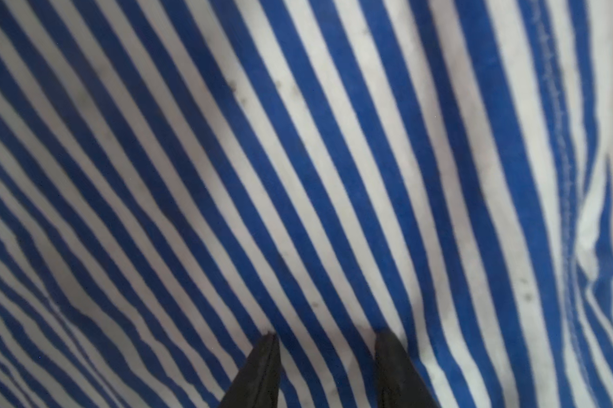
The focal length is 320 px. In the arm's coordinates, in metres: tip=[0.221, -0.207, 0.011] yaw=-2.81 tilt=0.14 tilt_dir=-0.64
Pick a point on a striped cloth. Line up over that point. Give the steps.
Striped cloth: pixel (217, 125)
Going straight down, the gripper lands at: (322, 349)
Gap right in the picture ~ -0.025 m
Gap up in the picture ~ 0.066 m
Picture right, in the arm's axes = (cos(yaw), sin(yaw)) = (cos(-2.81), sin(-2.81)) = (-0.946, -0.326)
Picture up, in the arm's axes = (-sin(yaw), cos(yaw)) = (0.326, -0.946)
Move = gap right * picture right + gap up * picture up = -0.025 * (-0.946, -0.326) + 0.066 * (0.326, -0.946) = (0.045, -0.054) m
Target = tip + move = (0.221, -0.207) + (0.045, -0.054) = (0.266, -0.261) m
Length of the move = sqrt(0.045**2 + (-0.054)**2) = 0.070 m
Lined up before moving (within 0.02 m)? 0.070 >= 0.02, so no
